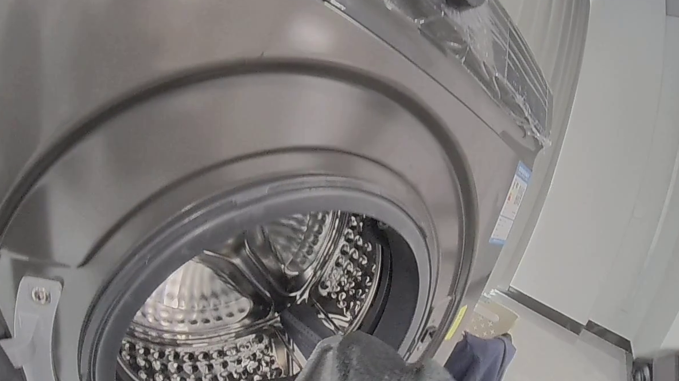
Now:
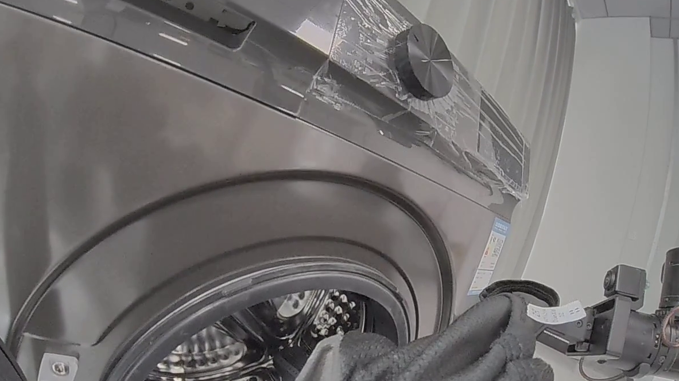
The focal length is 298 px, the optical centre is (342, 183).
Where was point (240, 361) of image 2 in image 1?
[246, 318]
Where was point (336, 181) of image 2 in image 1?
[363, 84]
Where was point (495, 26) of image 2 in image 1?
out of view
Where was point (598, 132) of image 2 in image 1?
[609, 105]
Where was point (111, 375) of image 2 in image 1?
[100, 304]
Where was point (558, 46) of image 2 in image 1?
[572, 16]
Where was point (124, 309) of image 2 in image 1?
[118, 217]
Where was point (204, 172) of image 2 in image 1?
[221, 49]
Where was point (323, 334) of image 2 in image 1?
[332, 288]
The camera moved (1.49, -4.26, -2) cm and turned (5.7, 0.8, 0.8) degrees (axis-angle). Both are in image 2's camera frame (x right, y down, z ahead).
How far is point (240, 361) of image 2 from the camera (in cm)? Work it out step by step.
Match in image 1: (246, 318)
Lens distortion: too large to triangulate
Depth by eye ≈ 52.3 cm
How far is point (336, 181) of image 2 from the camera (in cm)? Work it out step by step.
Match in image 1: (363, 84)
Lens distortion: small
Corrected for the turn = (363, 84) rotated by (-5.7, -0.8, -0.8) degrees = (357, 116)
Disparity in y = 116 - 181 = -65 px
Pixels from centre = 116 - 183 = -67 px
Depth = (focal length × move down - pixels from centre × move ahead) / disparity = (298 × (-4.26) - (-67) × (-2)) / (-65) = (-1269.48 - 134) / (-65) = -1403.48 / (-65) = 21.6 cm
